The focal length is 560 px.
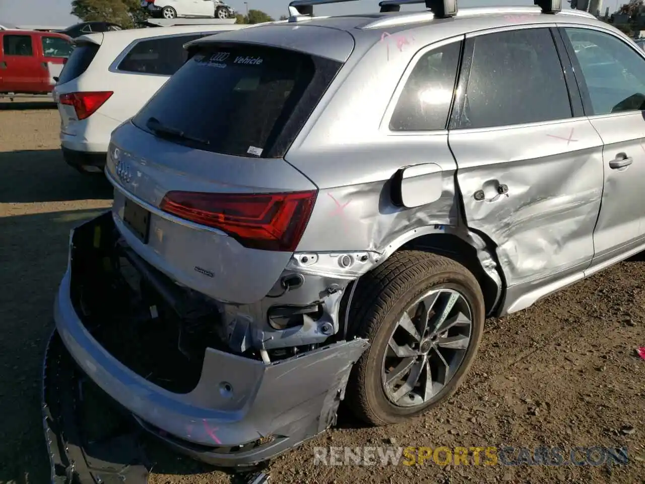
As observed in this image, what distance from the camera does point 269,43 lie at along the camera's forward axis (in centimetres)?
255

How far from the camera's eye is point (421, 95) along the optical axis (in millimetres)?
2539

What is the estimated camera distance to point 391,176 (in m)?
2.32

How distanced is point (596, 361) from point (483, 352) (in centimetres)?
64

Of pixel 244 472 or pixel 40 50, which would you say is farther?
pixel 40 50

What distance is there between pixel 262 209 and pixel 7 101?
17330 millimetres

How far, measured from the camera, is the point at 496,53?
9.36 feet

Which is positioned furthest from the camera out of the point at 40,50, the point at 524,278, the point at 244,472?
the point at 40,50

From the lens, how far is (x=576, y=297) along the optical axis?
13.1ft

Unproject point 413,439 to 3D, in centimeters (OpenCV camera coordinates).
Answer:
(44, 95, 268)

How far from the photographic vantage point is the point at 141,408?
2.25m

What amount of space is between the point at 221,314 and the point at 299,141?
2.55 feet

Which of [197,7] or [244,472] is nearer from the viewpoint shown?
[244,472]

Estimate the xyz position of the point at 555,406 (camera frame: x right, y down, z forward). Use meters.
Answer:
(1.20, 0.85, 2.88)

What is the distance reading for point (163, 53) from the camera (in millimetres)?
6617

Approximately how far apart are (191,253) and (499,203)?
4.86ft

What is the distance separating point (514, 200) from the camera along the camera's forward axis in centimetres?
277

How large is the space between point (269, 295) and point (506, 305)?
148cm

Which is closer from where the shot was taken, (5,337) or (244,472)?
(244,472)

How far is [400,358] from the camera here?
8.68ft

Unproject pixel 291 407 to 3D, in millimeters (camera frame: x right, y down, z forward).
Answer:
(-124, 651, 2197)

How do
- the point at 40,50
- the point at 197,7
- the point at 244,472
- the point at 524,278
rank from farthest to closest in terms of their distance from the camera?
the point at 197,7
the point at 40,50
the point at 524,278
the point at 244,472

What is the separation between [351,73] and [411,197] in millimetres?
578
